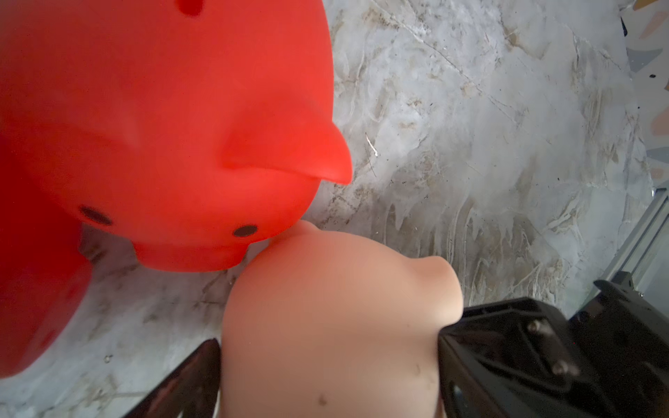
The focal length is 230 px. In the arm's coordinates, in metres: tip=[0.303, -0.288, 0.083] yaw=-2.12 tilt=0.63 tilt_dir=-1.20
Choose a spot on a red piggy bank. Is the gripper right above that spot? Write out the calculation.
Red piggy bank: at (168, 126)
Spot straight below the gripper: (330, 350)
Error right in the image ~ -0.050 m
Error up in the image ~ 0.069 m
Image right, in the arm's axes = (cos(yaw), sin(yaw)) = (cos(-2.12), sin(-2.12)) = (-0.522, -0.853)
Image up, in the arm's axes = (-sin(yaw), cos(yaw)) = (0.853, -0.522)
Move = error right * image right + error up * image up = -0.050 * (-0.522, -0.853) + 0.069 * (0.853, -0.522) = (0.085, 0.007) m
Target = tip + move = (0.303, -0.288) + (0.085, 0.007) = (0.388, -0.281) m
Distance to move = sqrt(0.085**2 + 0.007**2) = 0.085 m
Lined up (within 0.02 m)? 0.085 >= 0.02, so no
